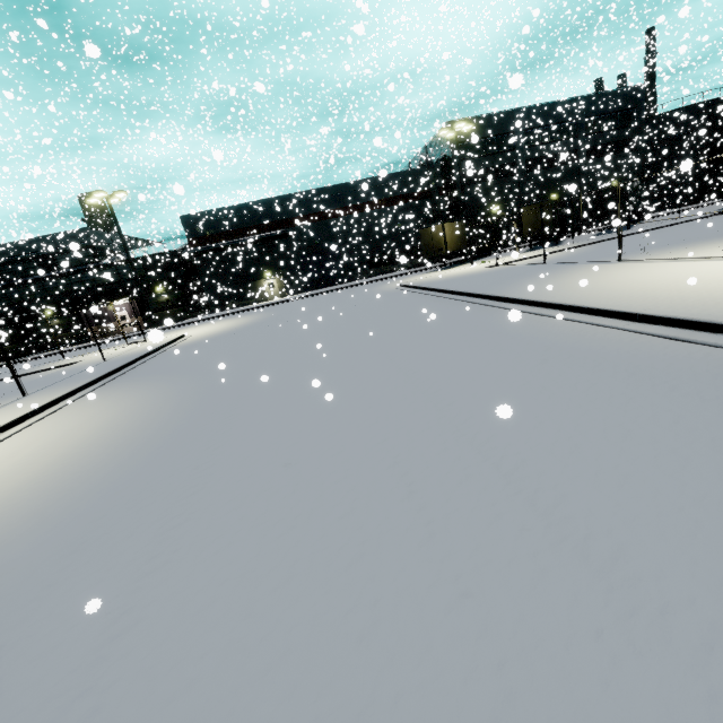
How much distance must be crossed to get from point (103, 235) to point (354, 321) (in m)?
76.6

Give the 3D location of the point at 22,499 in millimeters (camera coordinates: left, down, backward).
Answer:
(5378, 2192, -5727)

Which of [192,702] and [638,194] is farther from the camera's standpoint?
[638,194]

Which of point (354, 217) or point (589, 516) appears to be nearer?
point (589, 516)

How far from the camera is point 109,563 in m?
3.78

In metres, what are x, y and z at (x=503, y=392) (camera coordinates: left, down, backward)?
(-2.24, 0.49, -5.72)

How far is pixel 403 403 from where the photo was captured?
6.13 meters

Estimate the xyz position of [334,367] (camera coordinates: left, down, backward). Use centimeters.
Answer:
(68, 16, -927)

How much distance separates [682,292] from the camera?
320 inches

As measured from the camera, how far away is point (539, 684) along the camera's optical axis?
202 centimetres

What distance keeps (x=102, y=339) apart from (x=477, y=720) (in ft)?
161

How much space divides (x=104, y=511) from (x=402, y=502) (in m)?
4.06

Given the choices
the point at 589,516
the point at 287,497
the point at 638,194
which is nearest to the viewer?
the point at 589,516

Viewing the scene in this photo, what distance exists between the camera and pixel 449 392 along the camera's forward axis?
20.3 feet

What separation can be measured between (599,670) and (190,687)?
2.54 m

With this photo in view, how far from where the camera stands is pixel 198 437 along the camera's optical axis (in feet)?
21.9

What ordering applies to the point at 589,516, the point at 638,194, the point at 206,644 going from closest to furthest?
the point at 206,644 < the point at 589,516 < the point at 638,194

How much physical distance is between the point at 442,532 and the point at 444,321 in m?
9.29

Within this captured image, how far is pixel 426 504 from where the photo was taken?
3.62 metres

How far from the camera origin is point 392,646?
238 cm

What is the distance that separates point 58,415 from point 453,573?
41.4ft

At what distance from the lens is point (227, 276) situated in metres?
41.9

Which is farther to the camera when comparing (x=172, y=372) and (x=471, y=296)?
(x=471, y=296)
